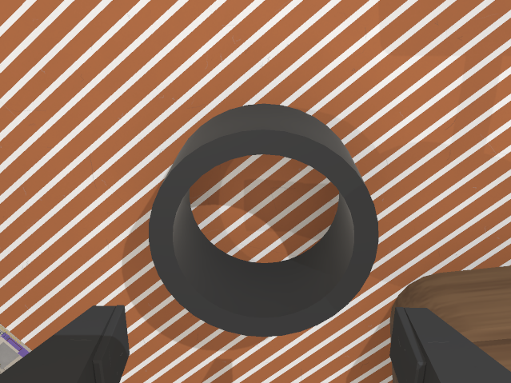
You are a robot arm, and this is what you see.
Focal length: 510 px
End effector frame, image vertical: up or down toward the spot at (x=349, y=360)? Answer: down
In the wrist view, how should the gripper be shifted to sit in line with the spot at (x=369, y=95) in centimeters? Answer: 5.1 centimetres to the right / 3.9 centimetres up
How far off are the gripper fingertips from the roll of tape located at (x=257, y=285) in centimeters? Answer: about 10.8 centimetres
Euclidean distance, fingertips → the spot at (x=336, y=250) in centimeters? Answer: about 10.3 centimetres
